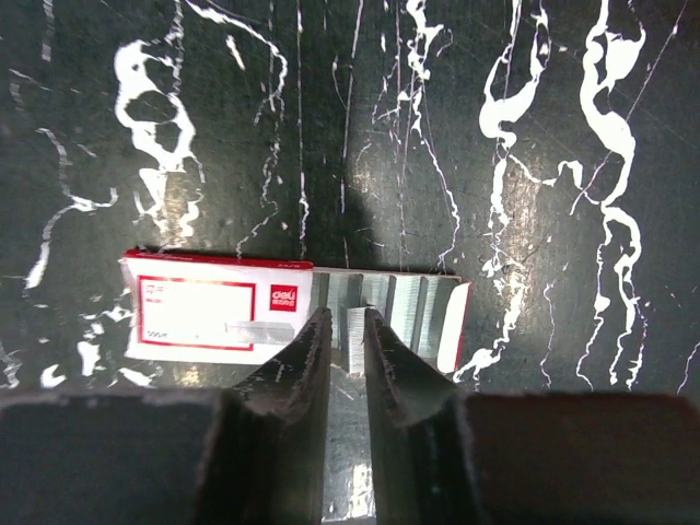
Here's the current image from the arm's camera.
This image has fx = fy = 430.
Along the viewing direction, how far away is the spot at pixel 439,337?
About 16.8 centimeters

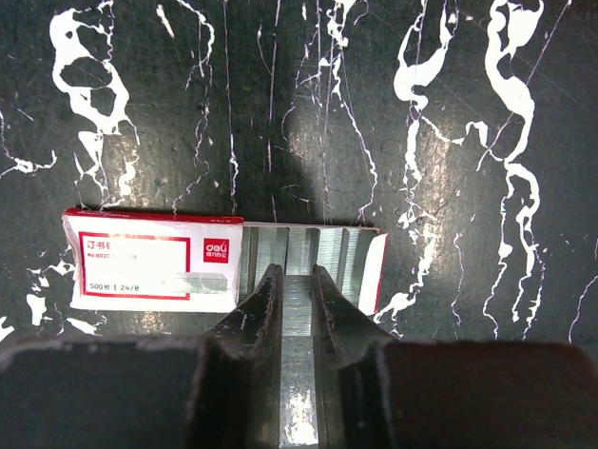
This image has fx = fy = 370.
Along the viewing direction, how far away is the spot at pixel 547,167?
About 17.0 centimeters

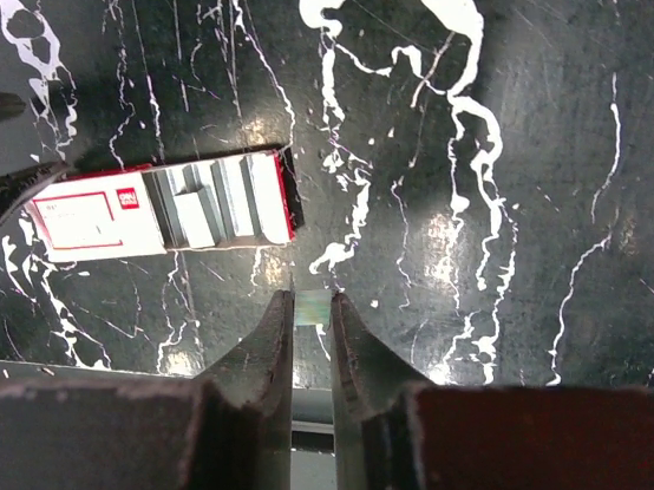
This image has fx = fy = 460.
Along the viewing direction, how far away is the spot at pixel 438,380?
About 22.5 centimeters

